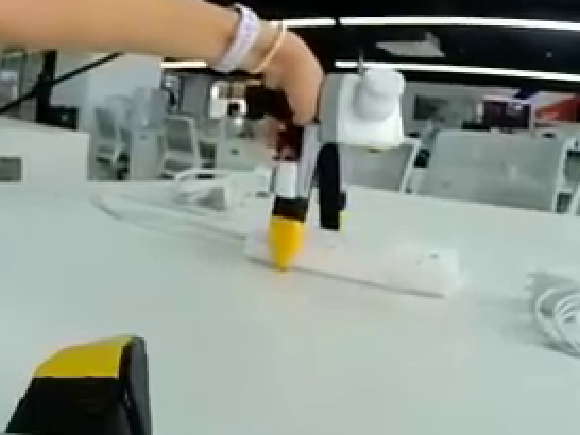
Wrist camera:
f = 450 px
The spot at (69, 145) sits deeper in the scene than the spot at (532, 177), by 3 feet.
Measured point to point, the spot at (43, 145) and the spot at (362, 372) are 7 feet apart.
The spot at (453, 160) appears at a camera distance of 4 feet.
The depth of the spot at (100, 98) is 15 feet.
